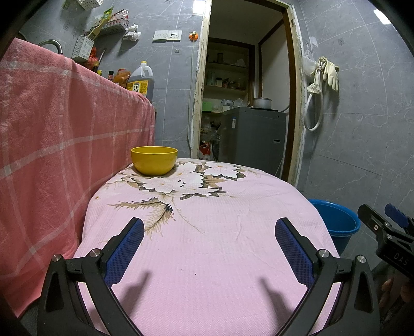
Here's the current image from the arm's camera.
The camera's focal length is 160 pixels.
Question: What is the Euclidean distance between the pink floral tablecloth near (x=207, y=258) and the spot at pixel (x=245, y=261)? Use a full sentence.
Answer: The distance of the pink floral tablecloth near (x=207, y=258) from the spot at pixel (x=245, y=261) is about 1.6 inches.

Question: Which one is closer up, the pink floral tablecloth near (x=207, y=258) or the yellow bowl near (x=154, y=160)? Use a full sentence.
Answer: Comparing the pink floral tablecloth near (x=207, y=258) with the yellow bowl near (x=154, y=160), the nearer to the camera is the pink floral tablecloth.

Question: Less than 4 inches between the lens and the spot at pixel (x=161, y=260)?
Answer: no

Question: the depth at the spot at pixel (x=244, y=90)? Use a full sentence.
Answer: From the viewpoint of this photo, the spot at pixel (x=244, y=90) is 77.4 inches away.

